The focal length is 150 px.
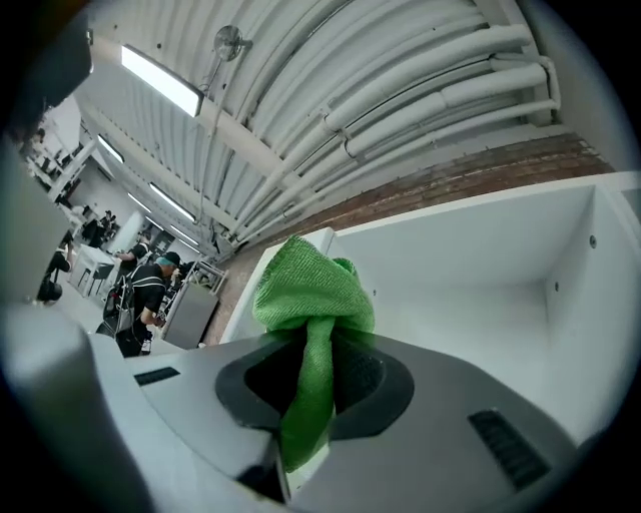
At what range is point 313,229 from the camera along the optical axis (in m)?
1.12

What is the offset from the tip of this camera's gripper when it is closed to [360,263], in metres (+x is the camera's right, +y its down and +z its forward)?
(0.094, -0.032, 0.220)

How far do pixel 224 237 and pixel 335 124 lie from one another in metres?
3.04

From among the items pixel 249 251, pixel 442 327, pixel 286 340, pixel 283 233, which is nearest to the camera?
pixel 286 340

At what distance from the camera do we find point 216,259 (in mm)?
3530

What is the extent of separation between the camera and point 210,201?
7.911 ft

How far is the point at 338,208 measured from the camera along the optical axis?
104.1cm

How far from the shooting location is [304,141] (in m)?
0.73

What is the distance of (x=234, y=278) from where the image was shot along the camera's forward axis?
215.3cm

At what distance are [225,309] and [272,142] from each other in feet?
6.41

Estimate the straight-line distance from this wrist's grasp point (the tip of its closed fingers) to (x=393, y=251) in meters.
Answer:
0.21

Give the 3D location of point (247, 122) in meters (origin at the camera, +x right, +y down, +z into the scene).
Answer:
(-0.652, -1.178, 1.030)

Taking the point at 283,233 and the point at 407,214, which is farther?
the point at 283,233

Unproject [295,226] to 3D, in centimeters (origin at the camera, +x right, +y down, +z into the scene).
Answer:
(-23.7, -25.9, 144.3)

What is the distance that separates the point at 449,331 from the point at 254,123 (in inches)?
68.58

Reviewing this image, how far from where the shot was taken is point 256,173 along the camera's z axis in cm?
152.5

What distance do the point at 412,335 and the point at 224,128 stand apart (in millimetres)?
1675

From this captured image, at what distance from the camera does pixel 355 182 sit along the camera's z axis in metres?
0.89

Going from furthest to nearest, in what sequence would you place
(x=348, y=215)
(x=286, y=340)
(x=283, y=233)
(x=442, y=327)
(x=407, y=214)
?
(x=283, y=233) > (x=348, y=215) > (x=442, y=327) > (x=407, y=214) > (x=286, y=340)

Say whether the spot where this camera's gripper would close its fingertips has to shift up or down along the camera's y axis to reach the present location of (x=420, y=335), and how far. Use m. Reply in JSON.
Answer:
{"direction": "down", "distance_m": 0.128}

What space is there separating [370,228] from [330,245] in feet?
0.26

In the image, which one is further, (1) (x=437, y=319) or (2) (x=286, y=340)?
(1) (x=437, y=319)

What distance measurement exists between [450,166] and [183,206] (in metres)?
3.89

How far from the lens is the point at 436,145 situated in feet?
1.72

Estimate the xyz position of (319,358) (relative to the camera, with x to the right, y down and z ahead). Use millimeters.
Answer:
(0, 70, 90)

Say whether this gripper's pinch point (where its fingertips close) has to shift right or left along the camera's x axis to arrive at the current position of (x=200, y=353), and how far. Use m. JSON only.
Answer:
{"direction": "left", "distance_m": 0.048}

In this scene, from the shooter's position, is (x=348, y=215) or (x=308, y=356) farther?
(x=348, y=215)
